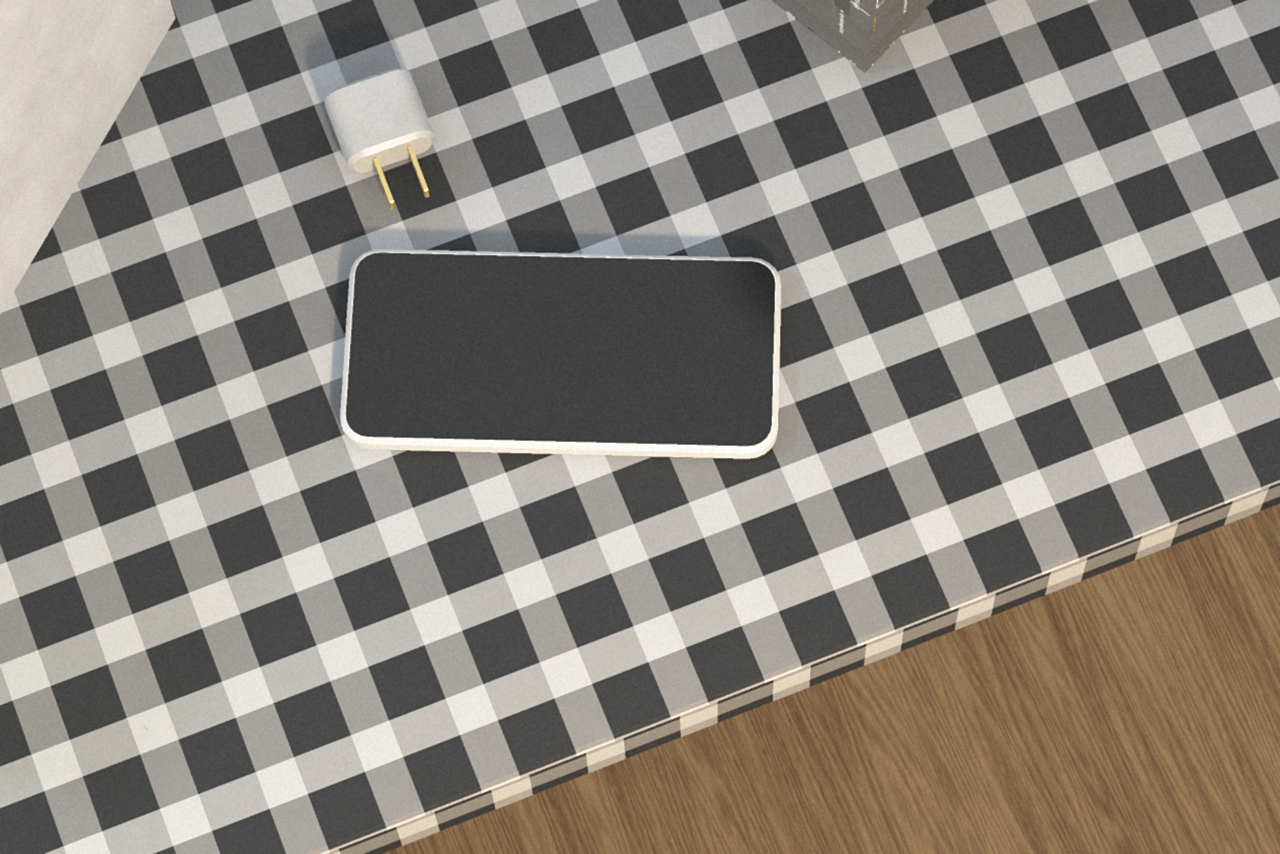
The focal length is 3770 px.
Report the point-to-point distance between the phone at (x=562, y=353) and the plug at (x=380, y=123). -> 0.11 m.
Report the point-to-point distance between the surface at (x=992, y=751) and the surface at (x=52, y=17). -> 0.96 m.
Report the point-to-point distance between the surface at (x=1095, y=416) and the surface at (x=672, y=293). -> 0.15 m.
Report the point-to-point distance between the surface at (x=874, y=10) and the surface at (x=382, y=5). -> 0.18 m.
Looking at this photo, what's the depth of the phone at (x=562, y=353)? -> 1.29 m.
